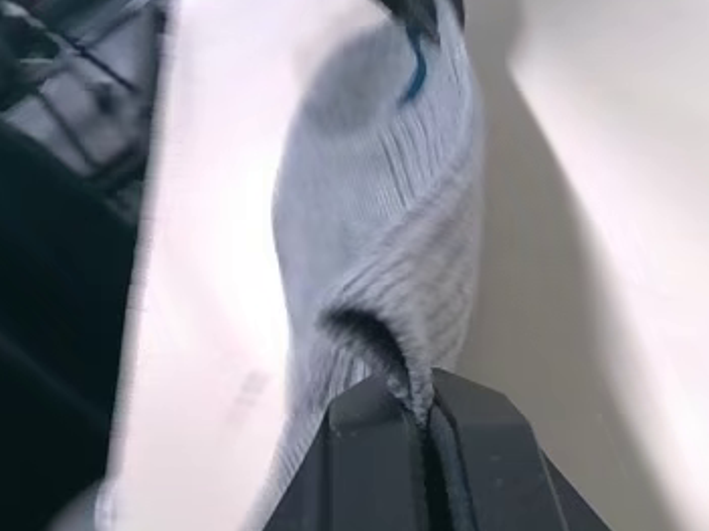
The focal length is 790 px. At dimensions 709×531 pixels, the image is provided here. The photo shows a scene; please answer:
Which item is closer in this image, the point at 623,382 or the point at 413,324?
the point at 413,324

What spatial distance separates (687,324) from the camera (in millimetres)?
137

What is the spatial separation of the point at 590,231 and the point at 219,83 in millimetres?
182

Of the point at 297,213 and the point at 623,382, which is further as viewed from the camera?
the point at 297,213

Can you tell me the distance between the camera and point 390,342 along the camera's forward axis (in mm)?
90

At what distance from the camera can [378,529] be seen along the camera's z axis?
6.3 centimetres

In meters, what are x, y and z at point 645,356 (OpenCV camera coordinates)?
(0.051, 0.016, 0.137)

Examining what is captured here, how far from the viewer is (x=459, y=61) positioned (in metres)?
0.16

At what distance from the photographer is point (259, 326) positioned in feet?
0.67

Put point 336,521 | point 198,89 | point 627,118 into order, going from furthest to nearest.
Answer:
point 198,89 > point 627,118 > point 336,521

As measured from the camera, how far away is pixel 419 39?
0.585ft

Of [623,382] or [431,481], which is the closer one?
[431,481]

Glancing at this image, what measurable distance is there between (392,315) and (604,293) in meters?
0.07

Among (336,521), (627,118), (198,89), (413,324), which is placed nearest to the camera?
(336,521)

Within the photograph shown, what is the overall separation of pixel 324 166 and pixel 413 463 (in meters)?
0.13

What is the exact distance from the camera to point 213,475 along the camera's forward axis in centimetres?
18.1

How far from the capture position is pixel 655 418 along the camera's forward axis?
13.0cm

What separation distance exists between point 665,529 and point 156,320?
155 millimetres

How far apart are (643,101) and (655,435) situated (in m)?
0.08

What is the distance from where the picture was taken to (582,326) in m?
0.15

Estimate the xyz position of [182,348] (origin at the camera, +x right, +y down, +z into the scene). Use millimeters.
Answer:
(-47, 23, 215)

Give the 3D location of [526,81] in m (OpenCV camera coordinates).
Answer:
(0.043, -0.046, 0.202)

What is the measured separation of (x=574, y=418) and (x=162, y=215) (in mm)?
170
